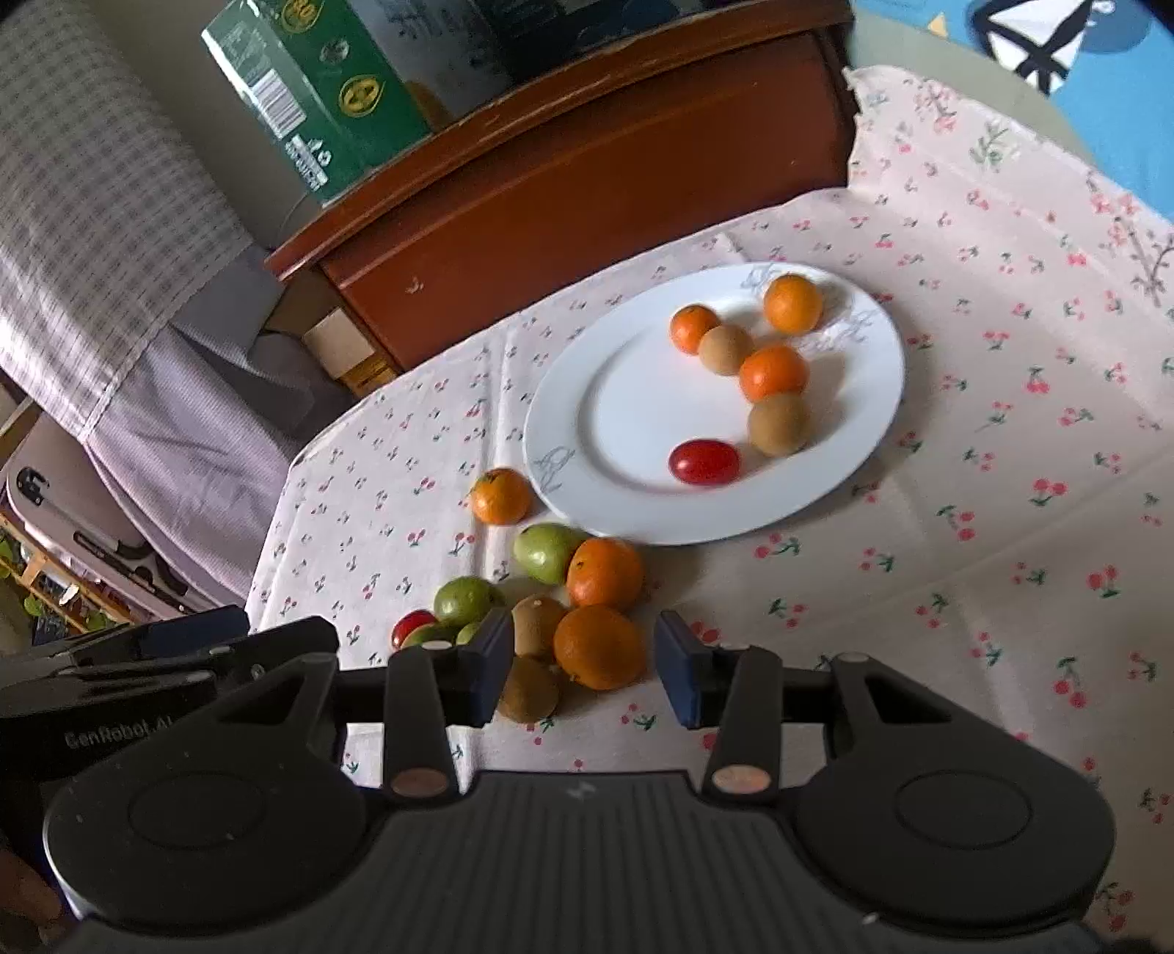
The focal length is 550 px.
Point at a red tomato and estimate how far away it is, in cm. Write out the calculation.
Pixel: (704, 461)
Edge pixels: (668, 463), (742, 463)
Span in pixels = 742 − 668 = 74 px
Real span ≈ 3.2 cm
Distance = focal length × real span ÷ span in pixels = 550 × 3.2 ÷ 74 = 23.8 cm
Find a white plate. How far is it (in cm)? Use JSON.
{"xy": [630, 410], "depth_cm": 29.4}
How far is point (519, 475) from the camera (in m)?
0.284
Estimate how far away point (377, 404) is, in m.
0.459
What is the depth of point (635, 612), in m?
0.217
